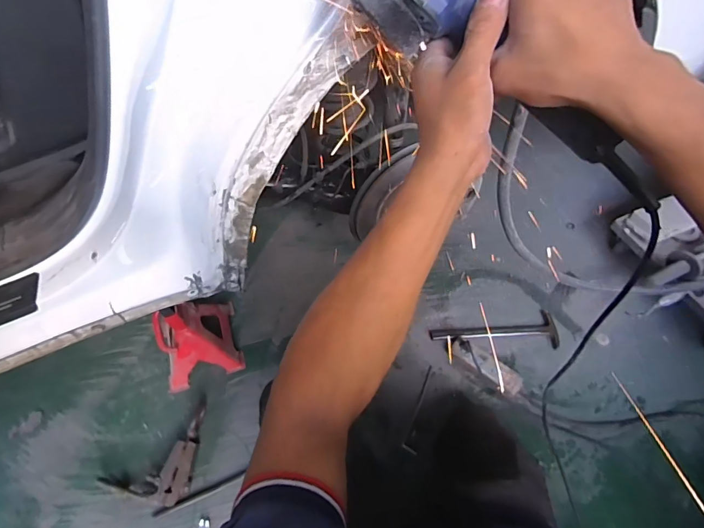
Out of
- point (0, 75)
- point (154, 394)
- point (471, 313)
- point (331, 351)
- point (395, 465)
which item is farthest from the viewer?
point (471, 313)

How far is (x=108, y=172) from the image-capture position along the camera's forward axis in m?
0.54

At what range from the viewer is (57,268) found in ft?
1.95

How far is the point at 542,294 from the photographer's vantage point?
1.13 metres

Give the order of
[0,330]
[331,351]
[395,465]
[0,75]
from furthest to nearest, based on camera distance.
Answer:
[395,465] → [0,330] → [0,75] → [331,351]

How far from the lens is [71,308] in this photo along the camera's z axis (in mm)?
615

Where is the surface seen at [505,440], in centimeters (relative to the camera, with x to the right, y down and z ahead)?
(26.9, 31.2, 72.3)

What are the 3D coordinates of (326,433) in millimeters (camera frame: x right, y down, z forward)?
(-20, 129, 307)

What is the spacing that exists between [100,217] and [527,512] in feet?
2.55

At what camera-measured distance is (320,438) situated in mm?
302

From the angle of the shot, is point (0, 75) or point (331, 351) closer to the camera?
point (331, 351)

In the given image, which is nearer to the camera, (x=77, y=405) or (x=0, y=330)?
(x=0, y=330)

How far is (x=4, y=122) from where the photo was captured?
0.54 metres

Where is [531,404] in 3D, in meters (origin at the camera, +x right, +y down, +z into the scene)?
(0.418, 0.329, 0.963)

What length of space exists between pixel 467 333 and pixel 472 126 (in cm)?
83.4

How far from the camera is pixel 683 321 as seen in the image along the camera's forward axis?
1060mm

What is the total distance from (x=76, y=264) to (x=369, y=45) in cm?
52.5

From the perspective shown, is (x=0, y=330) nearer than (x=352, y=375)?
No

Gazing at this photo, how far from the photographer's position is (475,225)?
1190mm

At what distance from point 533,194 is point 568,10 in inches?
45.33

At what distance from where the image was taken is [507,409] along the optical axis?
3.167ft

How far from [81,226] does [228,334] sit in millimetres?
517

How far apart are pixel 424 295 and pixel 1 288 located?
89.6cm
